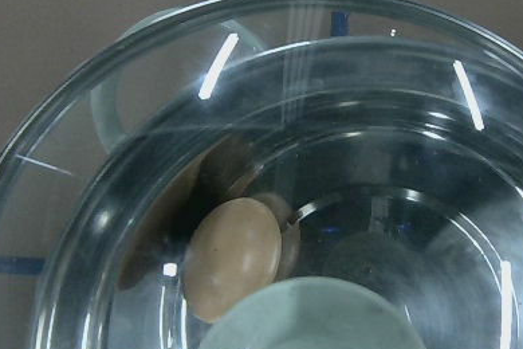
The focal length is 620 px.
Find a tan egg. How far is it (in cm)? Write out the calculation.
Location: (235, 247)
Opposite edges: (182, 286), (276, 222)
Apparent span = √((276 - 182)² + (286 - 222)²) = 114 px
True span ≈ 4.9 cm
Distance from the camera = focal length × true span / apparent span = 620 × 4.9 / 114 = 26.6 cm
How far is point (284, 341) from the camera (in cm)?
17.1
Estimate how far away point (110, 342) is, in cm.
23.9
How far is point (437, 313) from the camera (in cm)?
29.6
